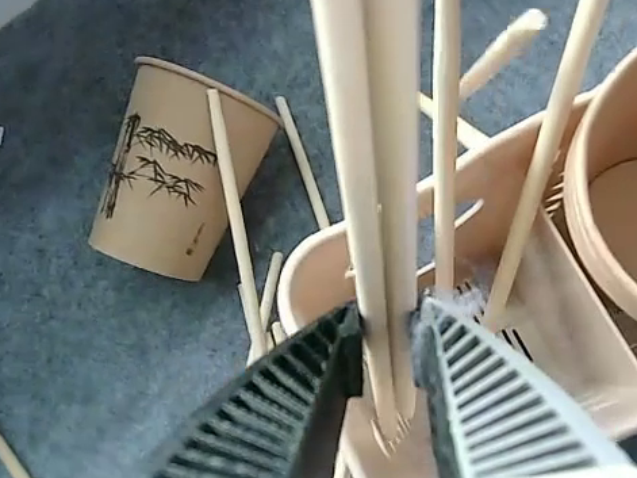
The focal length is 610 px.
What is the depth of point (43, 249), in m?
0.331
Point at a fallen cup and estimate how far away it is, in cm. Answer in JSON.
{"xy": [169, 171], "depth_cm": 27.4}
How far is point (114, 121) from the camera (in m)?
0.345
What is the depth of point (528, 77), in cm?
32.8
